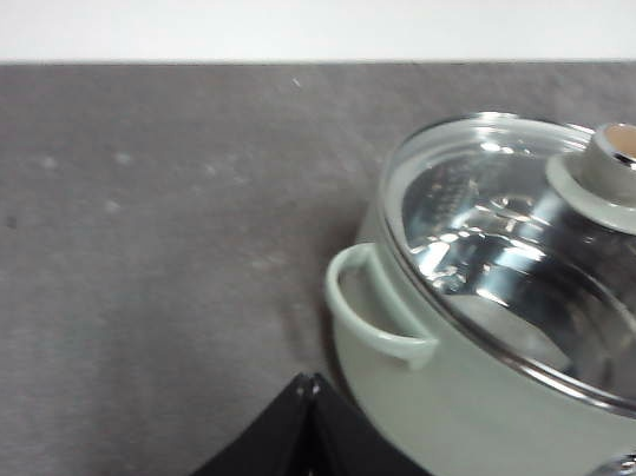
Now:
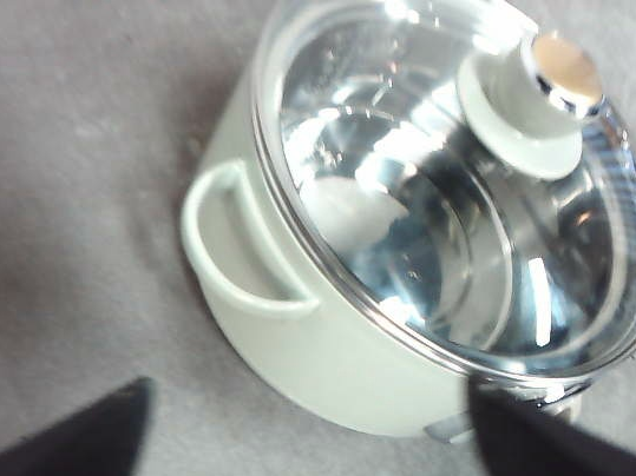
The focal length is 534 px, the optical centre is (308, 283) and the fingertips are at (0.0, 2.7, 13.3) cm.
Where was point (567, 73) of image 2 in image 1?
out of view
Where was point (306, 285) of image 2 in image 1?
[426, 328]
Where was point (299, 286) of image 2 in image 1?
[419, 329]
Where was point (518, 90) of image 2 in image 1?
[602, 168]
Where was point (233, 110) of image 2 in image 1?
[364, 224]
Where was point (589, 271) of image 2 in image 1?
out of view
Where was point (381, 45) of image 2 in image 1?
[483, 176]
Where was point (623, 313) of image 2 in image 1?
out of view
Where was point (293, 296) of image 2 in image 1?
[414, 336]
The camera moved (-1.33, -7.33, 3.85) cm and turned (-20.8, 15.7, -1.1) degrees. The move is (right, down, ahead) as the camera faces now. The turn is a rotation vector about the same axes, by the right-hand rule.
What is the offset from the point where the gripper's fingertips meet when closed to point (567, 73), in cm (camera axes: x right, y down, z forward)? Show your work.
Match in image 1: out of view, so can't triangulate
Depth ≈ 21.7 cm
Right of the camera = (x − centre x) × depth / focal length = (567 − 308) × 21.7 / 534 = 10.5 cm
Down from the camera = (y − centre y) × depth / focal length = (73 − 283) × 21.7 / 534 = -8.5 cm
Offset = (right, down, depth) − fingertips = (10.5, -8.5, 21.7) − (0.0, 2.7, 13.3) = (10.5, -11.2, 8.4) cm
Between the fingers? no
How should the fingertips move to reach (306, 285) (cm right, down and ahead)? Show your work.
Match in image 1: (426, 328)
Lens distortion: small
Without the rotation = (426, 328) rotated by (20.8, -15.7, 1.1) degrees = (279, 131)
Disparity in y = 131 − 285 = -154 px
Pixels from centre = 131 − 283 = -152 px
Depth = (focal length × move down − pixels from centre × move ahead) / disparity = (534 × (-7.33) − (-152) × 3.85) / (-154) = (-3914.22 − (-585.2)) / (-154) = -3329.02 / (-154) = 21.6 cm
Right of the camera = (x − centre x) × depth / focal length = (306 − 308) × 21.6 / 534 = -0.1 cm
Down from the camera = (y − centre y) × depth / focal length = (285 − 283) × 21.6 / 534 = 0.1 cm
Offset = (right, down, depth) − fingertips = (-0.1, 0.1, 21.6) − (0.0, 2.7, 13.3) = (-0.1, -2.6, 8.3) cm
Between the fingers? no
